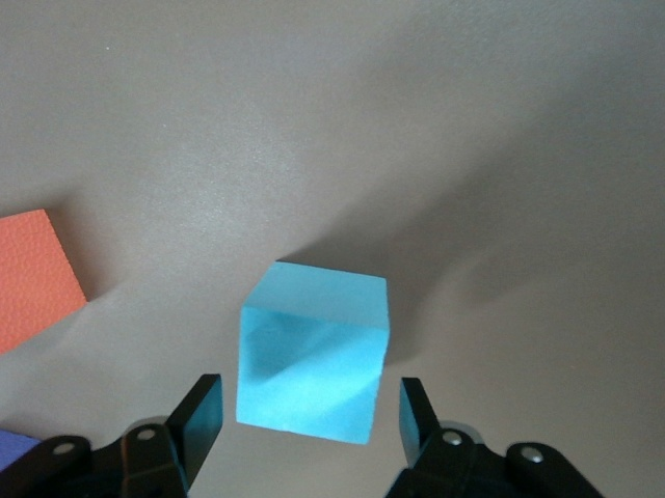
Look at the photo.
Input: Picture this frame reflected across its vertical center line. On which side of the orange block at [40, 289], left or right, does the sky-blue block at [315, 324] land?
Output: left
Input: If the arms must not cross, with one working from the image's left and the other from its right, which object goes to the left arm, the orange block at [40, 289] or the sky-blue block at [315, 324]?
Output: the orange block
